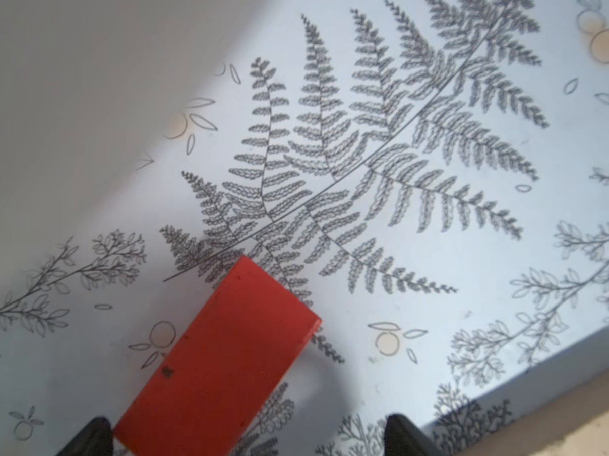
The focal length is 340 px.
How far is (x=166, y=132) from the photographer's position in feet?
0.362

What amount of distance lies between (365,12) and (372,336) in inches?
4.16

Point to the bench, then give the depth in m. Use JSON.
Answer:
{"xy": [435, 251], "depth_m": 0.123}

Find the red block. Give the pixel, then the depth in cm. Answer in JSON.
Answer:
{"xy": [216, 382], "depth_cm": 9.2}

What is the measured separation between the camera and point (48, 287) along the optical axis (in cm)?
9.8

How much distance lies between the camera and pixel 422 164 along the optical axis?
125 mm

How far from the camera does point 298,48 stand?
12.2cm

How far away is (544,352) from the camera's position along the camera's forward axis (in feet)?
0.411

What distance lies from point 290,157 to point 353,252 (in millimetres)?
37

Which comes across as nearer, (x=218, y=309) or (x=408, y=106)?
(x=218, y=309)

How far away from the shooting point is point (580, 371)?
0.416ft

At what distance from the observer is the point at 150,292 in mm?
104

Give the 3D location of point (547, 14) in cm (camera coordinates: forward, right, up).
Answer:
(14.0, 8.4, 7.1)

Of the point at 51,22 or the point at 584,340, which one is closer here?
the point at 51,22

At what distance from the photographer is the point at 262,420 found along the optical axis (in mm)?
107

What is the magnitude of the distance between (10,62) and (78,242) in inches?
2.51

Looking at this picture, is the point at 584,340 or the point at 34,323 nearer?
the point at 34,323

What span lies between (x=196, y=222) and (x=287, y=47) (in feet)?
0.216

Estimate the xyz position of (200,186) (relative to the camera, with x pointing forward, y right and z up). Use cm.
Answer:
(11.1, -3.5, 1.3)
